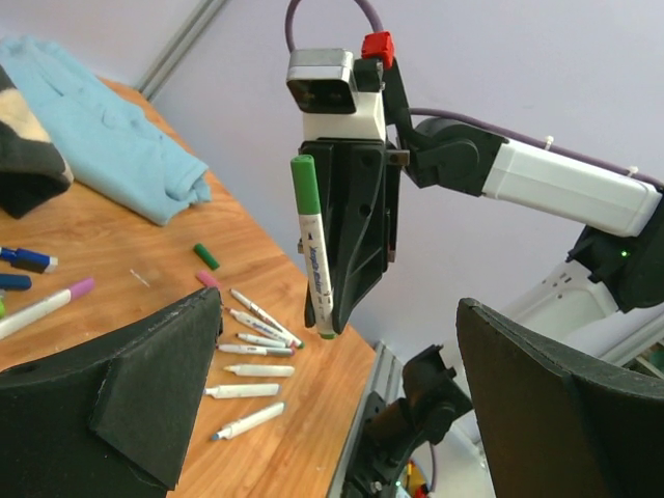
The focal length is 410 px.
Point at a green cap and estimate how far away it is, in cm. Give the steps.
Pixel: (303, 168)
Edge pixels: (301, 154), (309, 214)
Size in pixels = √((309 − 301)² + (214 − 154)²) = 61 px
Physical size ≈ 3.1 cm
Depth = focal length × physical size ÷ size in pixels = 410 × 3.1 ÷ 61 = 20.8 cm
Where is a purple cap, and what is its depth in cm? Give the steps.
Pixel: (81, 287)
Edge pixels: (70, 293), (93, 282)
Size in pixels = √((93 − 70)² + (293 − 282)²) = 25 px
Physical size ≈ 2.2 cm
Depth = focal length × physical size ÷ size in pixels = 410 × 2.2 ÷ 25 = 36.1 cm
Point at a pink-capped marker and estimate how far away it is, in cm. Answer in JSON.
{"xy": [24, 316], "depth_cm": 28.8}
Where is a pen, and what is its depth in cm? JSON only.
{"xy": [259, 417], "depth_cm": 40.0}
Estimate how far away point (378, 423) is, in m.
0.521
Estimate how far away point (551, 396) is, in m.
0.081
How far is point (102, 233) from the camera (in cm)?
43.1
